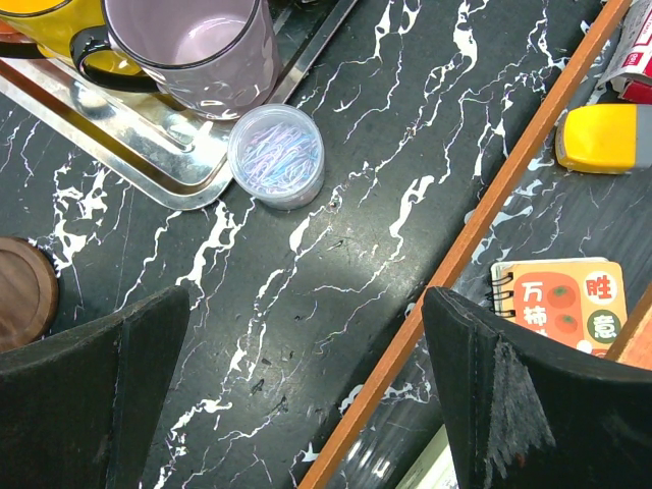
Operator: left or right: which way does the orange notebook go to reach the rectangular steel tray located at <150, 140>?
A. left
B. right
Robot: A
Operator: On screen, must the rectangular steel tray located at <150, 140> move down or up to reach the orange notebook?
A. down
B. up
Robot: A
